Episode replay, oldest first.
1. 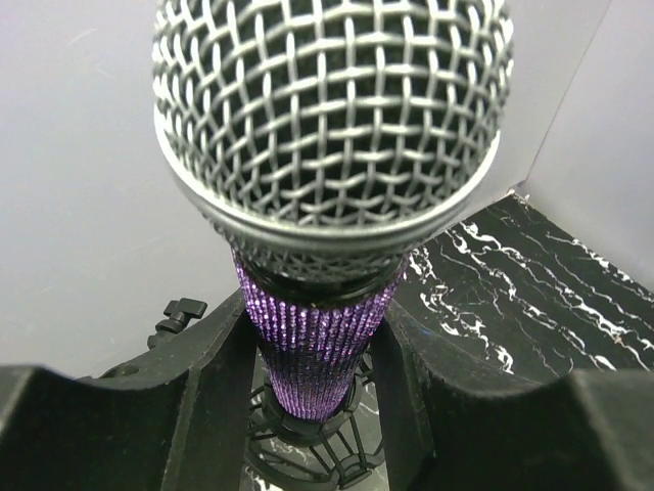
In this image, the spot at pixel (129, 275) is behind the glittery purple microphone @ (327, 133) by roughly 32 cm.
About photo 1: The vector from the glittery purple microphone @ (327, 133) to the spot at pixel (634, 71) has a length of 64 cm.
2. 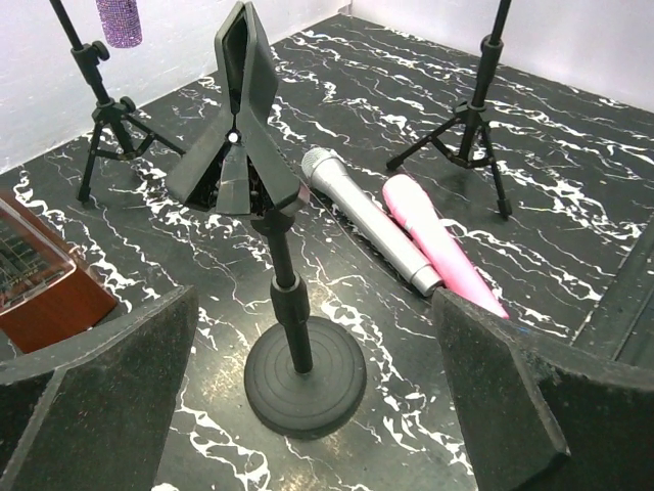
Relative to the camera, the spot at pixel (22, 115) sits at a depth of 57 cm.
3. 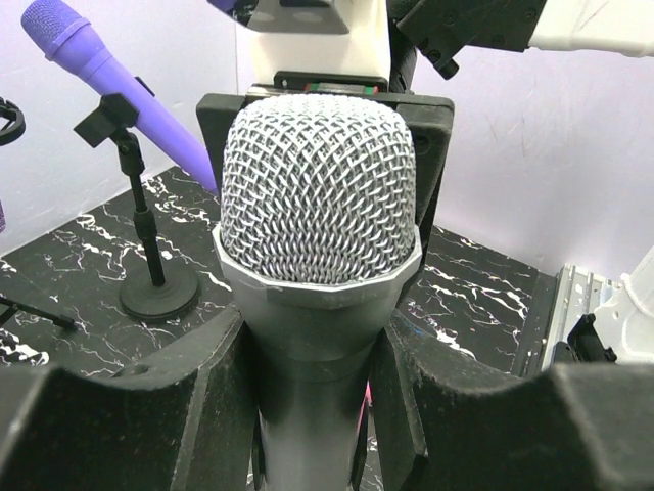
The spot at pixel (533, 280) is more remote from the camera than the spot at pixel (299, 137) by 60 cm.
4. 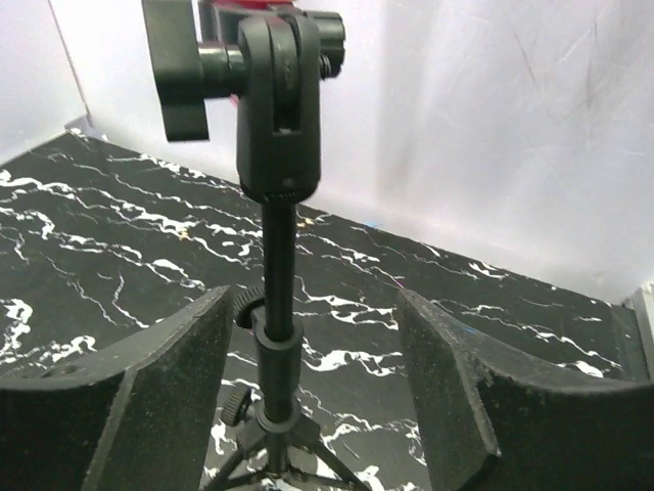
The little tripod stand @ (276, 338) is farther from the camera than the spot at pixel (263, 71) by 6 cm.
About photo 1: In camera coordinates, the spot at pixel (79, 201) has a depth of 30 cm.
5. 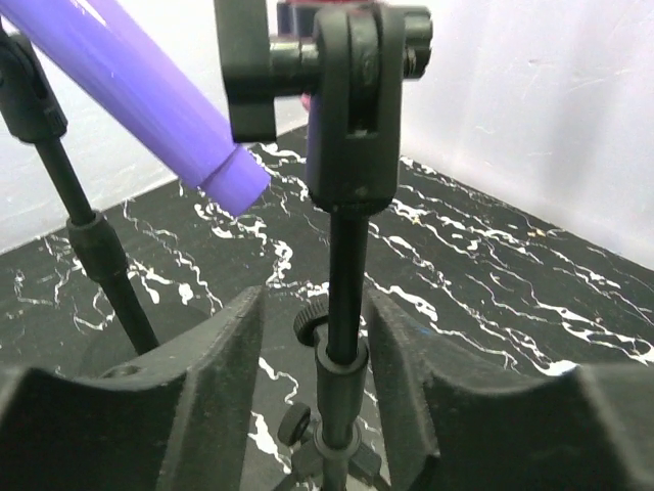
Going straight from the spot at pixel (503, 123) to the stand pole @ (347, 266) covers 45 cm.
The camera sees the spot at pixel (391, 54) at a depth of 7 cm.
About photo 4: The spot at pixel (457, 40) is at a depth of 33 cm.
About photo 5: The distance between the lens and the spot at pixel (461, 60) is 48 cm.
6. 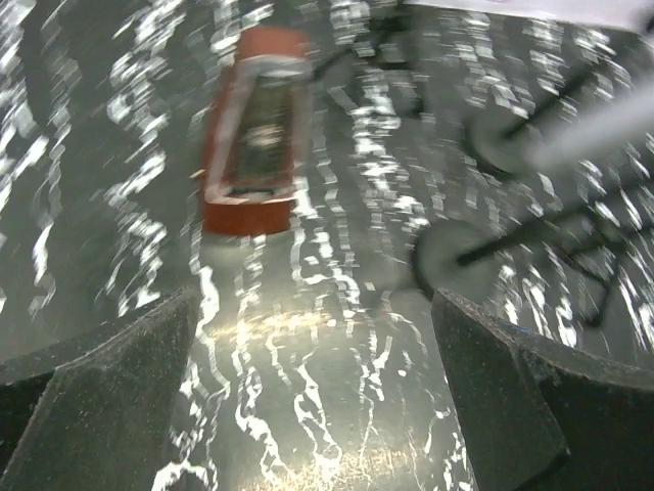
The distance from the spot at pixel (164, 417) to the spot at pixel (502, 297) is 44 cm.
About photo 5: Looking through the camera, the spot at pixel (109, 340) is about 32 cm away.
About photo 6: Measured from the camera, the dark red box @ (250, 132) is 29 cm away.
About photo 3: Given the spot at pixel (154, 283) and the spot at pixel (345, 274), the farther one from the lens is the spot at pixel (154, 283).
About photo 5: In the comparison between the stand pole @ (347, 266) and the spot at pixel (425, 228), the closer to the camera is the stand pole @ (347, 266).
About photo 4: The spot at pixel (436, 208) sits 44 cm from the camera.
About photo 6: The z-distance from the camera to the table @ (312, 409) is 38 cm.
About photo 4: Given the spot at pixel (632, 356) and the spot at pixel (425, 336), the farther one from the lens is the spot at pixel (632, 356).
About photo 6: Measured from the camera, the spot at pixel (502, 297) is 47 cm away.
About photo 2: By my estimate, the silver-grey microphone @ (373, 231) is 44 cm from the camera.
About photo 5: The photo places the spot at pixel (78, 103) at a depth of 41 cm.
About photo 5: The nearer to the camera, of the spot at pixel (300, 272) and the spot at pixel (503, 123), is the spot at pixel (300, 272).
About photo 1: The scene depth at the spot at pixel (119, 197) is 32 cm.
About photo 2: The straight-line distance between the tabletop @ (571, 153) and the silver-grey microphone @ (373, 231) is 32 cm.
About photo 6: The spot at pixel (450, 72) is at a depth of 57 cm.
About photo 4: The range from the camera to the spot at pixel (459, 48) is 33 cm.
